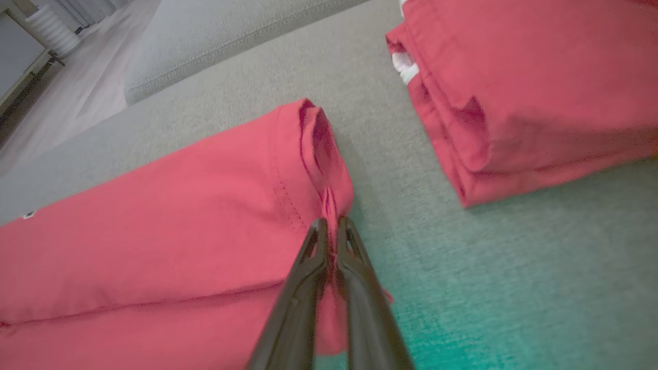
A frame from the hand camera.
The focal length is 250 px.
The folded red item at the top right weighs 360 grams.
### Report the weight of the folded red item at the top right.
The folded red item at the top right weighs 360 grams.

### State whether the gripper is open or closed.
Closed, pinching fabric

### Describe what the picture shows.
A gripper holds the edge of a folded red cloth item on a grey upholstered surface, with another folded red item lying nearby.

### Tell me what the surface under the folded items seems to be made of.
It seems to be covered in grey woven fabric.

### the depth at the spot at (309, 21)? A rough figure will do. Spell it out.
Three hundred seventy-two millimetres

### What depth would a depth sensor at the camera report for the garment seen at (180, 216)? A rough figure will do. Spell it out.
One hundred thirty-six millimetres

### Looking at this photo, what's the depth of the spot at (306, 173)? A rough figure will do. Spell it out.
One hundred eleven millimetres

